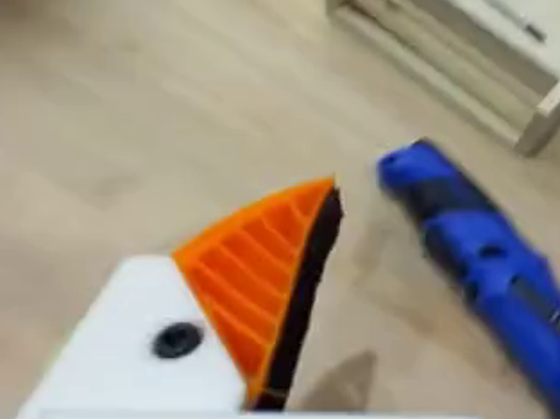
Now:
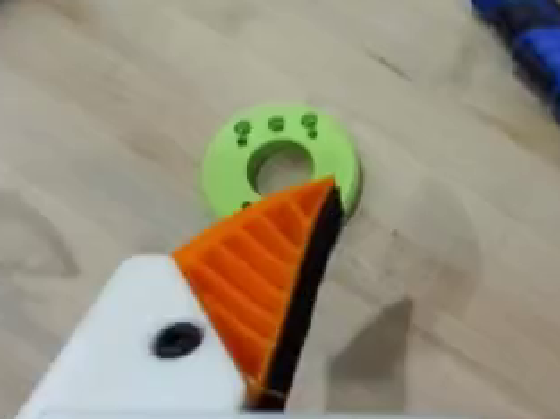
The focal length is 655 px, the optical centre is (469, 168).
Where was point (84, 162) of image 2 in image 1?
out of view
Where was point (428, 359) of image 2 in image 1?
out of view
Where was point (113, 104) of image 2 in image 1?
out of view
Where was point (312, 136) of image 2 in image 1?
hidden
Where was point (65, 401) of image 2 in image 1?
on the gripper
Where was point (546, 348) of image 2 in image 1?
out of view
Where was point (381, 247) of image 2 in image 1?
out of view
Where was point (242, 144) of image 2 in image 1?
hidden
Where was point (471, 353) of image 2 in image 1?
out of view
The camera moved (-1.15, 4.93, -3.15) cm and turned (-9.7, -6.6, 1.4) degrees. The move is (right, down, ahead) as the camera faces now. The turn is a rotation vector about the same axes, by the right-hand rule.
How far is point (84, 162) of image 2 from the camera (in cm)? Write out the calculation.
In image 1: out of view, so can't triangulate
Depth by eye ≈ 38.7 cm
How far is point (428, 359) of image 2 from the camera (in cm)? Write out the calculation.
In image 1: out of view, so can't triangulate
Depth by eye ≈ 36.9 cm
